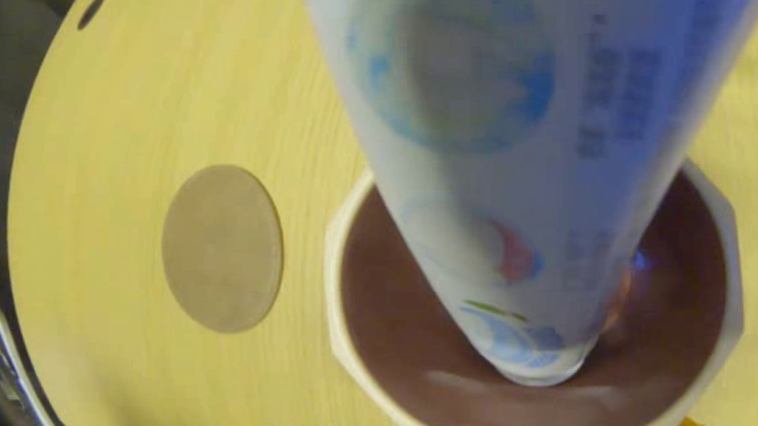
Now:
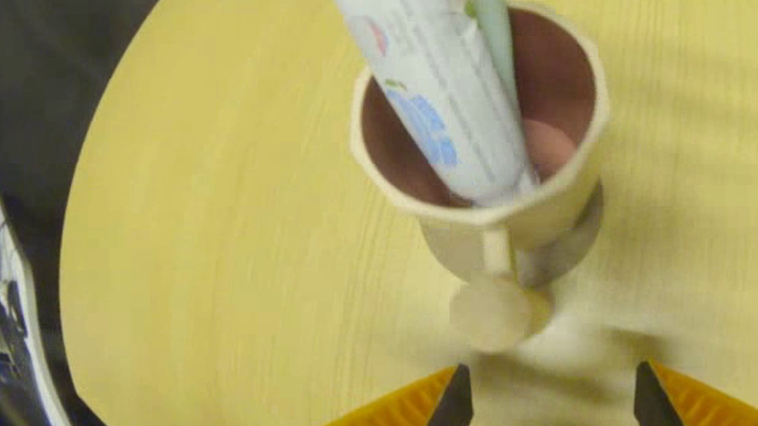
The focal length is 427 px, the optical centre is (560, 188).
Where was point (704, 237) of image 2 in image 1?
hidden
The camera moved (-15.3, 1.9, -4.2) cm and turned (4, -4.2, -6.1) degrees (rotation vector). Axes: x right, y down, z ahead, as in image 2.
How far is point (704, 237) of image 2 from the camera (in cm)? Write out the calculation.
In image 1: hidden, so can't triangulate
Estimated depth ~ 21.1 cm
